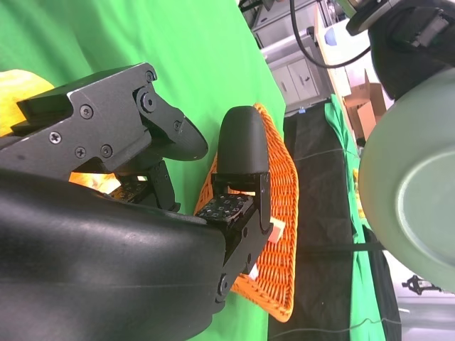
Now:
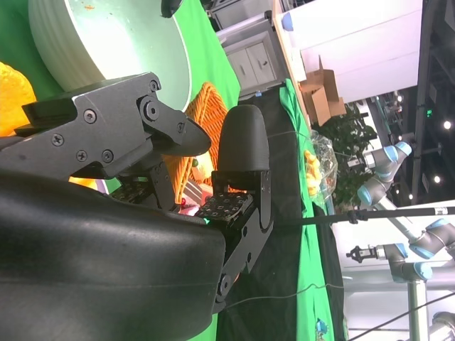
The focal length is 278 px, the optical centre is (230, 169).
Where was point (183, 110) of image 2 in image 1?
hidden
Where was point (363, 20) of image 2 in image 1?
hidden
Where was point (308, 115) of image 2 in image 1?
[353, 130]
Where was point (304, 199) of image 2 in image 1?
[354, 223]
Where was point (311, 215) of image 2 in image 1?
[362, 240]
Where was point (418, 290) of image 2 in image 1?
out of view
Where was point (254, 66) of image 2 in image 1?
[295, 82]
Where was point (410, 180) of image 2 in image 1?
out of view
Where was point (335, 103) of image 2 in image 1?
[382, 117]
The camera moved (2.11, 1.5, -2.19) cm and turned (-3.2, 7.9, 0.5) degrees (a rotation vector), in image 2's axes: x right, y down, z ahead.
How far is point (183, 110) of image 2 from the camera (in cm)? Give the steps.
Same point in image 1: hidden, so can't triangulate
Estimated depth ≈ 34.9 cm
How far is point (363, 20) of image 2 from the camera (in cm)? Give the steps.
Same point in image 1: hidden, so can't triangulate
Estimated depth ≈ 225.7 cm
